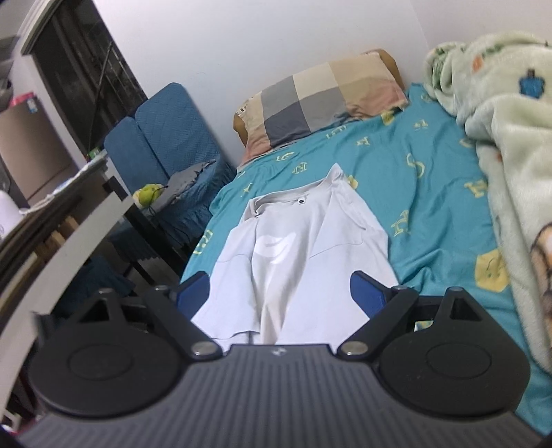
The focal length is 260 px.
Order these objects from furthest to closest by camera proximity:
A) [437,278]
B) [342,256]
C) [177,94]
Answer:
[177,94], [342,256], [437,278]

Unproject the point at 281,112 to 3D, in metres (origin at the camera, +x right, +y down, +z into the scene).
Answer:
(0.003, -0.433, 1.026)

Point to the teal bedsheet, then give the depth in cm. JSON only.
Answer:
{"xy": [431, 193], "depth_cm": 43.3}

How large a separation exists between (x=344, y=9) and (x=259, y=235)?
1.21m

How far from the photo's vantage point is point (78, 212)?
0.70 m

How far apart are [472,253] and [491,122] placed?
0.20m

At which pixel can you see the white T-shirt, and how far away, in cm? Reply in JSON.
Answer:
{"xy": [293, 248], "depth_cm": 43.8}

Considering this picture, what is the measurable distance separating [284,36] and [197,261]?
1.14m

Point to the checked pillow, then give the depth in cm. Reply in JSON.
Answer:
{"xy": [321, 100], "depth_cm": 95.6}

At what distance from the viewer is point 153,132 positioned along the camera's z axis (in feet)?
4.39

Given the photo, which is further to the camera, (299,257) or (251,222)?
(251,222)

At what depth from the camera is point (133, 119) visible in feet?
4.26

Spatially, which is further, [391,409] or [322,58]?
[322,58]

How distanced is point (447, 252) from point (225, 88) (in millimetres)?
1323

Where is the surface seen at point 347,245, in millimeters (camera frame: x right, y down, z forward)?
(106, 49, 394)

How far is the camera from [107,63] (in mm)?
1224

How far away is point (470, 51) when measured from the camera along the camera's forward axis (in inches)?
13.90

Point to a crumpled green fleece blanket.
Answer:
(500, 145)

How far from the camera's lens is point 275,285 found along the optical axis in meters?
0.40

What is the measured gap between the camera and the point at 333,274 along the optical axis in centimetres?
36.3

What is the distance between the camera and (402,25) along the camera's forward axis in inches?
37.25
